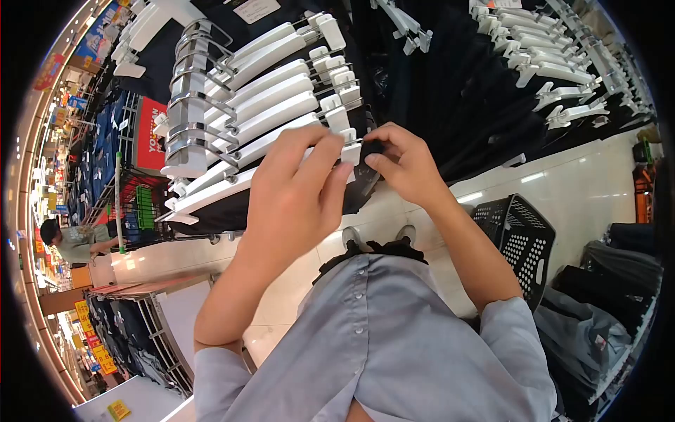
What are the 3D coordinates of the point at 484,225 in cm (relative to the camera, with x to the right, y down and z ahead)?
(73.3, 6.9, 90.3)

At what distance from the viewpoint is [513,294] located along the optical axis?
0.219m

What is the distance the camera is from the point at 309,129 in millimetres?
172

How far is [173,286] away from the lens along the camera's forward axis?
6.220 ft

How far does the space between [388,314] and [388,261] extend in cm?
14.9

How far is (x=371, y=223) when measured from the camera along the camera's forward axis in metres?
1.361

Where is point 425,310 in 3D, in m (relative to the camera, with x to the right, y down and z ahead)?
(0.133, 0.150, 0.289)

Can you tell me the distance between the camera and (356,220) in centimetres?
139.6

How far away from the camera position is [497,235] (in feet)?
2.366

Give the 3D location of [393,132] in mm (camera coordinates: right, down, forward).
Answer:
(65, -96, 242)

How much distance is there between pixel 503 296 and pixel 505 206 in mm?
727

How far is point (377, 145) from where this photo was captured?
26.2 centimetres

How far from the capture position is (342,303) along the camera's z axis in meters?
0.313

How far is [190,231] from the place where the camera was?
0.286 m
